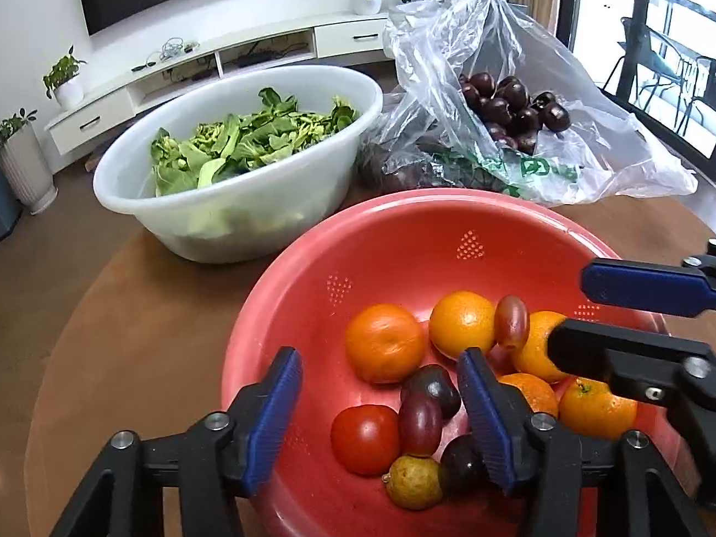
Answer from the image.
Accounting for perspective, the smaller of the mandarin and the small yellow-green fruit seen at (414, 483) is the small yellow-green fruit.
The mandarin is the target; the vertical direction the small yellow-green fruit seen at (414, 483) needs to travel in the image is up.
The small yellow-green fruit seen at (414, 483) is the target; the vertical direction the red colander needs to travel in the image is down.
In this photo, the way the small yellow-green fruit seen at (414, 483) must go, left or right, to reach the red colander is left.
Toward the red tomato seen at (366, 440), the red colander must move in the image in this vertical direction: down.
